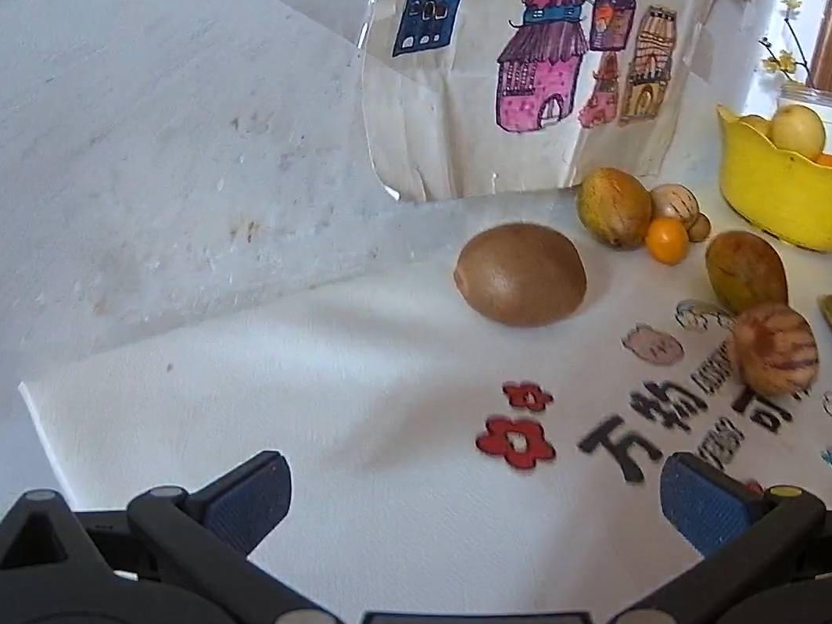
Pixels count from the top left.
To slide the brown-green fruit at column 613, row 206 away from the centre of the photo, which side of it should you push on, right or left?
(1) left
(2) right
1
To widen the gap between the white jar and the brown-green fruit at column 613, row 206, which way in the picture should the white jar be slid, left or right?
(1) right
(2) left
1
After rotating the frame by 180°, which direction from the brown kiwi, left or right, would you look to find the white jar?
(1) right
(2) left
2
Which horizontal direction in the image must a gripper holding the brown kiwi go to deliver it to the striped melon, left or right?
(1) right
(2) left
1
